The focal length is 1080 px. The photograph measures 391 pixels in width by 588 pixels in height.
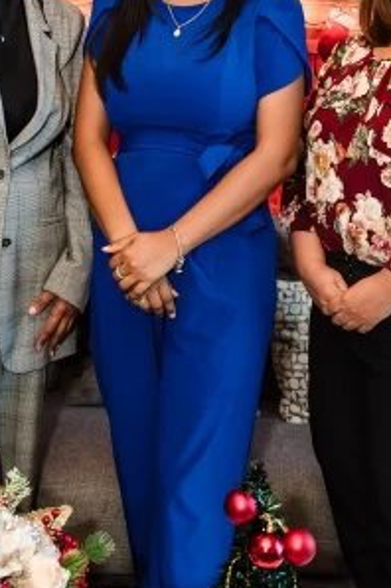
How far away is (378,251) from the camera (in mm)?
1825

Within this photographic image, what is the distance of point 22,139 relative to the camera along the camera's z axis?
6.55 ft

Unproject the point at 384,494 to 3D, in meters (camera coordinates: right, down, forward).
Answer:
(0.33, 0.35, 1.93)

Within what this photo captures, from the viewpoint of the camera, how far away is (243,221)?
6.78 feet

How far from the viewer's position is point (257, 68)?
1997mm

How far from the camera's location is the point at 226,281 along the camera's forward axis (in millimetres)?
2056

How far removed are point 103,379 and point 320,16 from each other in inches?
60.5

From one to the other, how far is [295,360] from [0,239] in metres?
0.88

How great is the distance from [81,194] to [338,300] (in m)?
0.59

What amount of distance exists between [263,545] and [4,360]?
2.89ft

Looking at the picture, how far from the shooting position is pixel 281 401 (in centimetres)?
269

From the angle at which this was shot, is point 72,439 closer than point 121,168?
No

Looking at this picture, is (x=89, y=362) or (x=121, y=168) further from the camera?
(x=89, y=362)

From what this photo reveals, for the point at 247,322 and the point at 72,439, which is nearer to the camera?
the point at 247,322

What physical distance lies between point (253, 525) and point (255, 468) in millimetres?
87

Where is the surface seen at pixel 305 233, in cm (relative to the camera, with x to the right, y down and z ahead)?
(20, -11, 199)

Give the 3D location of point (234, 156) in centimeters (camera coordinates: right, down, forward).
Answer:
(7, -26, 203)

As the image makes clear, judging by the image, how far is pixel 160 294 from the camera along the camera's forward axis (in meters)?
2.02

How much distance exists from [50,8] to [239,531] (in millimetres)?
1158

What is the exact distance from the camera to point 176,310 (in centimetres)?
207

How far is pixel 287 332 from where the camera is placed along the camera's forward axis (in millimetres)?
2580
